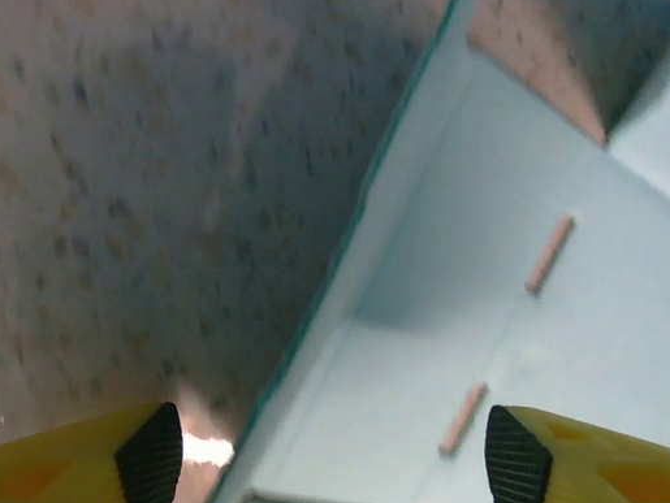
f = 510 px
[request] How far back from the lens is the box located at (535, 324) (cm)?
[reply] The box located at (535, 324) sits about 12.6 cm away.
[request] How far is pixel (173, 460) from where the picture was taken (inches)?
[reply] 3.5 in, roughly.
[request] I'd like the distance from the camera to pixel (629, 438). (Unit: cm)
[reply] Around 7.5 cm.
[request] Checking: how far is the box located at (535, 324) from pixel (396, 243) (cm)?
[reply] About 4.6 cm, straight-line.
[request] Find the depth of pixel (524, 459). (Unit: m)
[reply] About 0.077 m.
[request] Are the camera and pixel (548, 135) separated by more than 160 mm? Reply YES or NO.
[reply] NO
